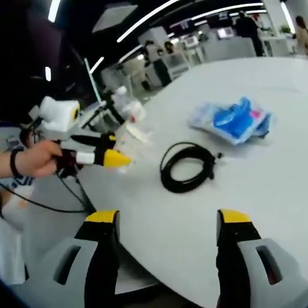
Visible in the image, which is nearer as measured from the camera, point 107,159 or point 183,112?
point 107,159

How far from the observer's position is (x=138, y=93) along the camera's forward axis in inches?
168.84

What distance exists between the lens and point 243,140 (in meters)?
0.20

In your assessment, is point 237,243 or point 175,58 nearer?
point 237,243

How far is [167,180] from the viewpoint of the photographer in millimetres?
256

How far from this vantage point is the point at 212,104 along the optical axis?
34.8 centimetres

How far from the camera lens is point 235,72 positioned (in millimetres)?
494

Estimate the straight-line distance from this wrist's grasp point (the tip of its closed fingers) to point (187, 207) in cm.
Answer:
9.2

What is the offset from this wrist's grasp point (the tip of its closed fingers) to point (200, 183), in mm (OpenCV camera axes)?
(56, -3, 88)

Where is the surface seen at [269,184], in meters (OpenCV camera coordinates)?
(0.175, 0.049, 0.148)

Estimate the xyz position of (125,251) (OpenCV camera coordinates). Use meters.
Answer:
(-0.054, 0.174, 0.193)

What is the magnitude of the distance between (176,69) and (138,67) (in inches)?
82.59

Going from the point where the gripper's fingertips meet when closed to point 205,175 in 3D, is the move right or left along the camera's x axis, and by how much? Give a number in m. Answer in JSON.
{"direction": "right", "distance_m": 0.067}

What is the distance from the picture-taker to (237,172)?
0.20 meters

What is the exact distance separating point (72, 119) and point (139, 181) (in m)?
0.20

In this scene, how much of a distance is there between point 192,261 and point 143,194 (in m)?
0.17

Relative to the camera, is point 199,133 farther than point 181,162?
Yes

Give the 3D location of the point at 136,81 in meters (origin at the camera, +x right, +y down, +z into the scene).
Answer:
(-0.631, -2.455, 4.113)

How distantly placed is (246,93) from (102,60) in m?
5.21

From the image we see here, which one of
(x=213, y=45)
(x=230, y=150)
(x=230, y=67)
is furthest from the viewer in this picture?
(x=213, y=45)

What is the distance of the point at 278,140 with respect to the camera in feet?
0.58

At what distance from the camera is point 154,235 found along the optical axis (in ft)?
0.65

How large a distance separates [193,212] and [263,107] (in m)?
0.32

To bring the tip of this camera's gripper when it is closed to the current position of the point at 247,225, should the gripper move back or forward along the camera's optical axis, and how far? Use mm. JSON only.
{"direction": "back", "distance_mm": 60}

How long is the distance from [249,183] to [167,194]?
14.8cm

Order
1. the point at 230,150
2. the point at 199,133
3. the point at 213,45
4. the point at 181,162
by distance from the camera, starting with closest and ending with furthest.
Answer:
1. the point at 230,150
2. the point at 181,162
3. the point at 199,133
4. the point at 213,45

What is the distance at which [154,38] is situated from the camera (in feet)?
9.44
